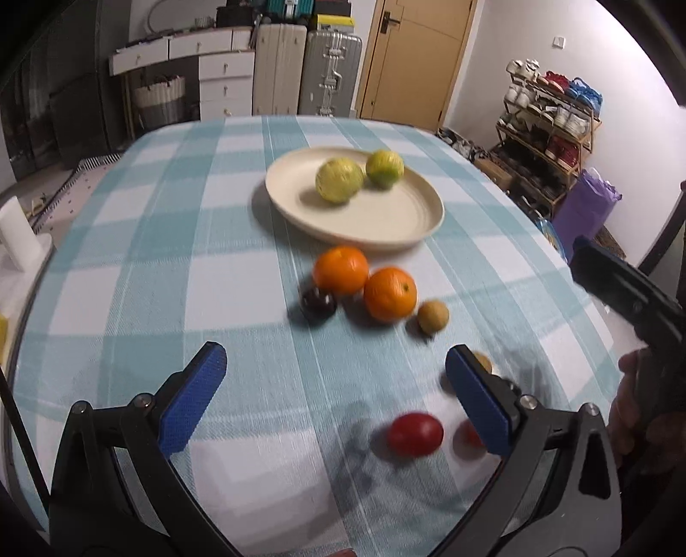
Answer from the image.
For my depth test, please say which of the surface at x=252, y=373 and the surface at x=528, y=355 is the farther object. the surface at x=528, y=355
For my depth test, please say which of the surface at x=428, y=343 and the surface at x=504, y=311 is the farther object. the surface at x=504, y=311
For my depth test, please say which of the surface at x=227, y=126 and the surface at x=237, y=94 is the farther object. the surface at x=237, y=94
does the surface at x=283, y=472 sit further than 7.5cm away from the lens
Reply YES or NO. YES
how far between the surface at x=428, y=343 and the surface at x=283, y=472 15.6cm
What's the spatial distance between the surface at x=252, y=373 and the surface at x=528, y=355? 27.1cm
